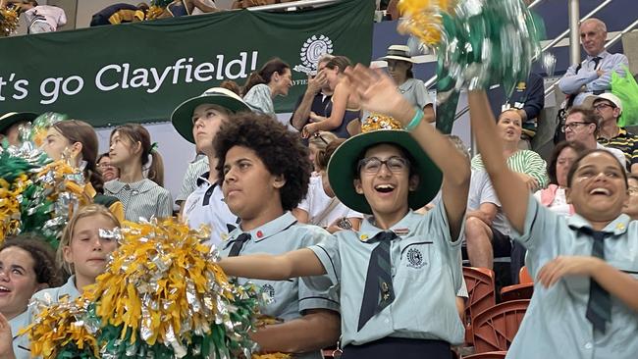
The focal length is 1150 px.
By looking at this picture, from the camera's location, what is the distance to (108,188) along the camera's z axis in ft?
22.2

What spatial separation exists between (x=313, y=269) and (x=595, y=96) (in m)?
5.28

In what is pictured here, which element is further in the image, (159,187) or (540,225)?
(159,187)

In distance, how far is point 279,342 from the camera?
153 inches

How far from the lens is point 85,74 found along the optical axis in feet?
36.0

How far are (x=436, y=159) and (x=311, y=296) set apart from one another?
76 cm

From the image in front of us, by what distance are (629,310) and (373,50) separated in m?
7.32

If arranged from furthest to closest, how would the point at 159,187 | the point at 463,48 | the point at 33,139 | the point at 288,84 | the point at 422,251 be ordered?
the point at 288,84 > the point at 159,187 > the point at 33,139 > the point at 422,251 > the point at 463,48

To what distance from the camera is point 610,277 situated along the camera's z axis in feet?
11.2

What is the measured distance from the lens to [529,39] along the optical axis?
11.2 feet

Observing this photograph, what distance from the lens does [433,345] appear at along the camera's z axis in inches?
153

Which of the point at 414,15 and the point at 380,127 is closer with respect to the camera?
the point at 414,15

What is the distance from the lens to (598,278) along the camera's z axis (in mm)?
3432

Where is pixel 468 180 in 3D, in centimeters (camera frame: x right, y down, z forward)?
(50, 0, 381)

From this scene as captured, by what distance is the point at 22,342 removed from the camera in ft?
14.5

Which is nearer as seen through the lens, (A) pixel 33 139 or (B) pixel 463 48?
(B) pixel 463 48

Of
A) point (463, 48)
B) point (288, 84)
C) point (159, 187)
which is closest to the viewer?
point (463, 48)

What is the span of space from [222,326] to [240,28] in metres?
7.24

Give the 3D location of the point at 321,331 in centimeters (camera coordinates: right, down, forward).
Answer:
(1, 54, 406)

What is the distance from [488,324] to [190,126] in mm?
1967

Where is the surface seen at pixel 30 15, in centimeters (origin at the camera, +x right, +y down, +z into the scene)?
(-328, -187, 1306)

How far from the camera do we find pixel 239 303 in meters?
3.61

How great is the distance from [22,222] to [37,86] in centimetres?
648
